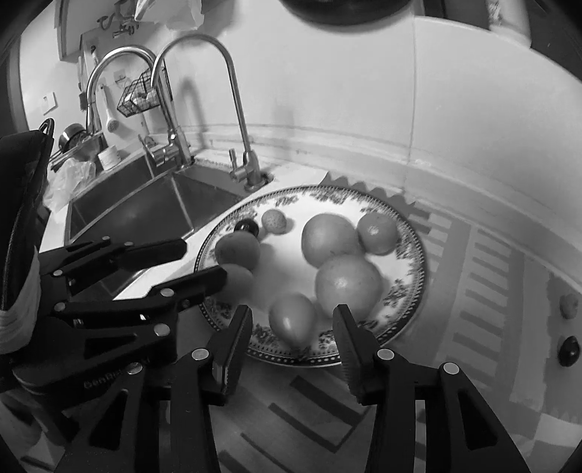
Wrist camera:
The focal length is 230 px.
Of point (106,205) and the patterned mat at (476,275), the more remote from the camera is point (106,205).
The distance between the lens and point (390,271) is 7.3 inches.
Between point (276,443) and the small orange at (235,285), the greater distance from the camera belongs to the small orange at (235,285).
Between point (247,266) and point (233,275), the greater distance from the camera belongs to point (247,266).
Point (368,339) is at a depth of 3.3 inches.
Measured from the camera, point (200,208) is 13.8 inches away.
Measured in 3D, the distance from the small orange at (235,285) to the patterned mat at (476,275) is 8.8 inches.
